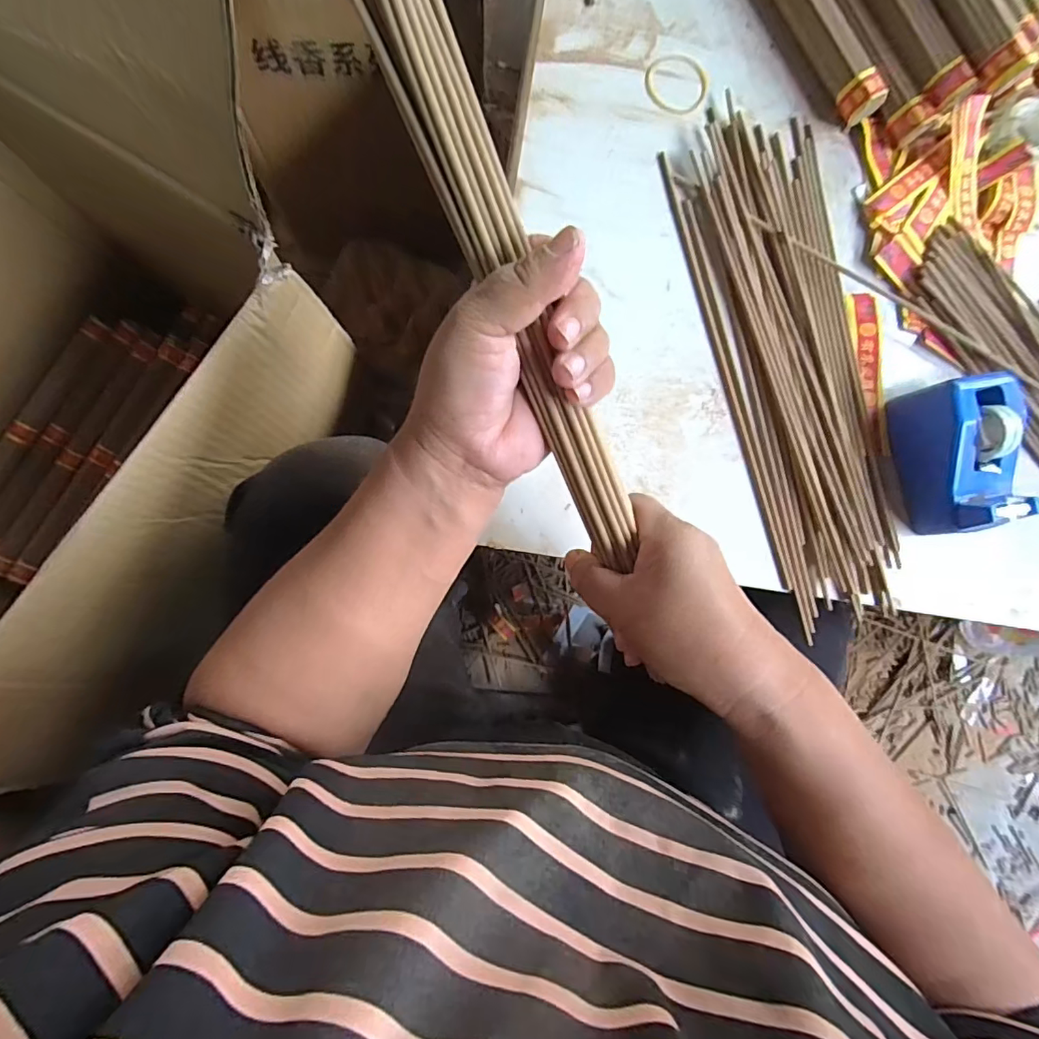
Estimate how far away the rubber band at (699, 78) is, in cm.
38.2
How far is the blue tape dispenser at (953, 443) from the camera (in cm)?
35.0
